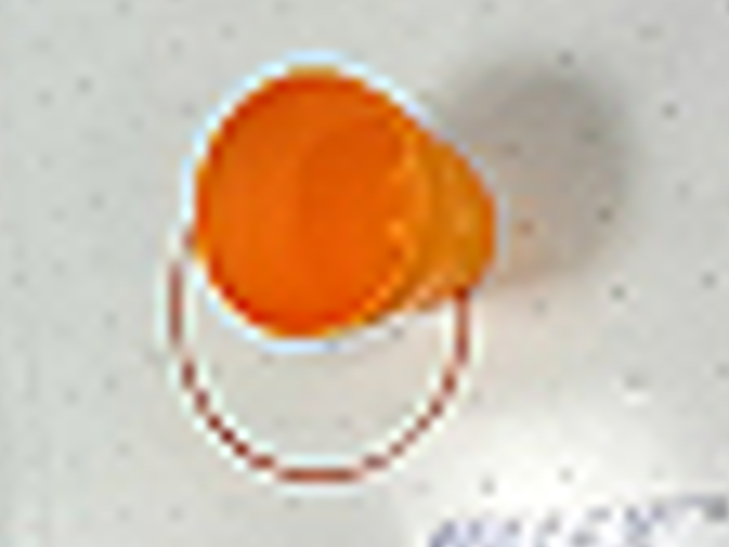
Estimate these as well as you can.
Estimate the real-world distance between the orange bowl at <331, 201> and the spot at <84, 188>. Report lengths in centimetres. Use a full sentence. Answer: The orange bowl at <331, 201> and the spot at <84, 188> are 14.3 centimetres apart.
How far is the spot at <331, 19> located from the spot at <449, 6> in centimetres? Use a full sentence. Answer: A string stretched from the spot at <331, 19> to the spot at <449, 6> would measure 4.8 centimetres.
distance camera the spot at <709, 201>
Report lengths in centimetres. Use a full sentence. Answer: The spot at <709, 201> lies at roughly 34.5 centimetres from the camera.
At what distance from the camera does the orange bowl at <331, 201> appear in centimetres? Use a full sentence. Answer: The orange bowl at <331, 201> appears at a camera distance of 38.7 centimetres.
Quick one: depth of the spot at <331, 19> in centimetres? Use a full sentence. Answer: The spot at <331, 19> appears at a camera distance of 41.9 centimetres.
From the camera's point of view, which is nearer: the spot at <84, 188> or the spot at <449, 6>? Use a full sentence. Answer: For the spot at <84, 188> versus the spot at <449, 6>, closer to the camera is the spot at <449, 6>.
Can you estimate how far the spot at <357, 371> is from the spot at <709, 201> in centimetres? Use a full sentence. Answer: As the crow flies, the spot at <709, 201> to the spot at <357, 371> is 12.9 centimetres.
At what distance from the camera does the spot at <149, 280> appear in centimetres? Use a full sentence. Answer: In camera coordinates, the spot at <149, 280> has a depth of 46.1 centimetres.
